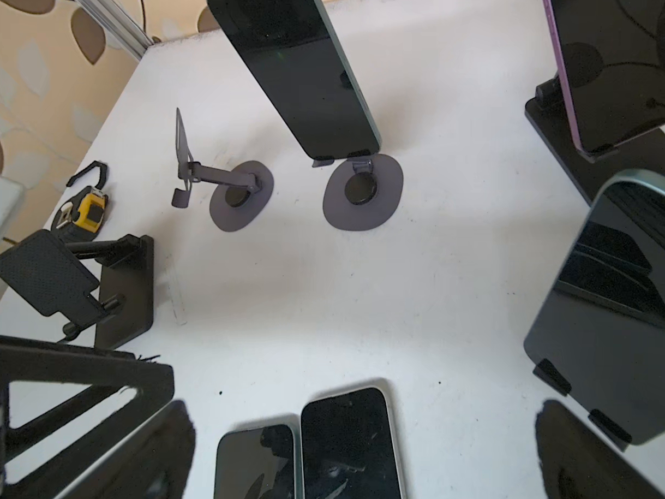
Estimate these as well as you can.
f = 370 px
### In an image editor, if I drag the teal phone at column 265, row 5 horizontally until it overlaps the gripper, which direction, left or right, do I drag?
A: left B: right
B

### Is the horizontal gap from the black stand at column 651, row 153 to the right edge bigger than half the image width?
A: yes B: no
B

